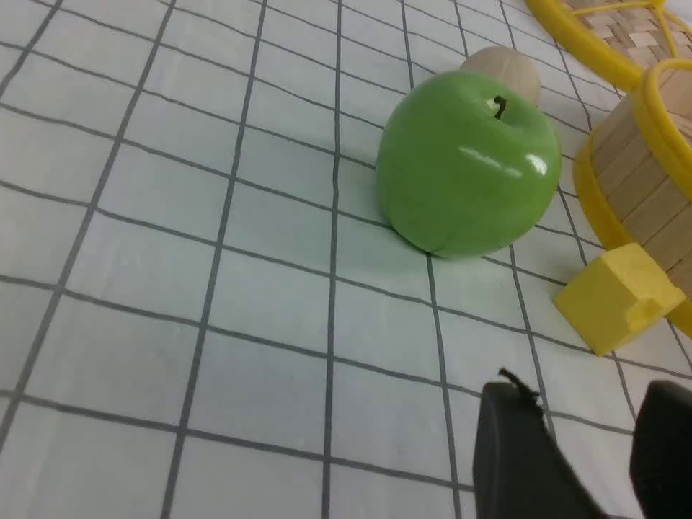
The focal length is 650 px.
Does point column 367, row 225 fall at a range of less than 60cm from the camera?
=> yep
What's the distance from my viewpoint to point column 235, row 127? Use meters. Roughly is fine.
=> The camera sees point column 235, row 127 at a depth of 0.31m.
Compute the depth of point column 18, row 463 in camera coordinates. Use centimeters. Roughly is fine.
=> The estimated depth of point column 18, row 463 from the camera is 17cm.
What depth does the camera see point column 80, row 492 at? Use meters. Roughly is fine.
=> In this image, the depth of point column 80, row 492 is roughly 0.18m.
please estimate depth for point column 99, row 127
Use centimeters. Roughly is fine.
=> The distance between the lens and point column 99, row 127 is 27cm.
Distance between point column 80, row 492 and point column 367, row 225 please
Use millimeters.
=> distance from point column 80, row 492 to point column 367, row 225 is roughly 168mm
